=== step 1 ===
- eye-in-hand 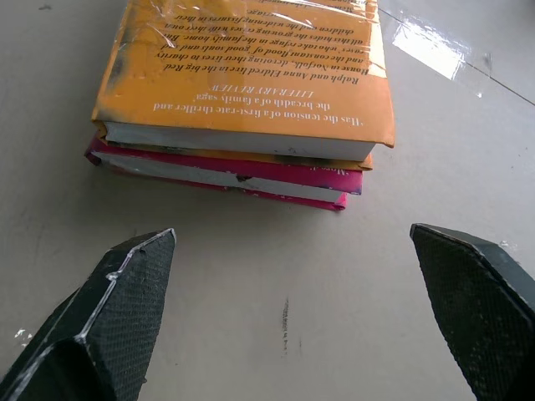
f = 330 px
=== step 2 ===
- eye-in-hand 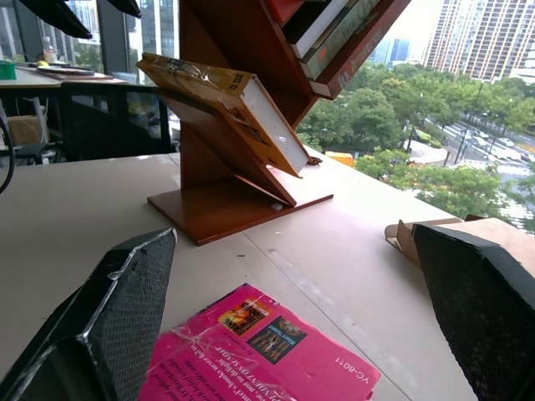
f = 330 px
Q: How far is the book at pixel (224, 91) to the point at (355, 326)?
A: 0.268 meters
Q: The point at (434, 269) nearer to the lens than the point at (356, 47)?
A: Yes
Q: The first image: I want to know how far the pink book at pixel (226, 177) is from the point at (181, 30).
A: 0.079 meters
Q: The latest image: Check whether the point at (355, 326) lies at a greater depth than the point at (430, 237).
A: Yes
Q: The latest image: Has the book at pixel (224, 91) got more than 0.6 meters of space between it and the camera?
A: No
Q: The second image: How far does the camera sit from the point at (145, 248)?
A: 0.085 meters
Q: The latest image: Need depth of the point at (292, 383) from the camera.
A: 0.242 meters
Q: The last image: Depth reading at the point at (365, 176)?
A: 0.731 meters
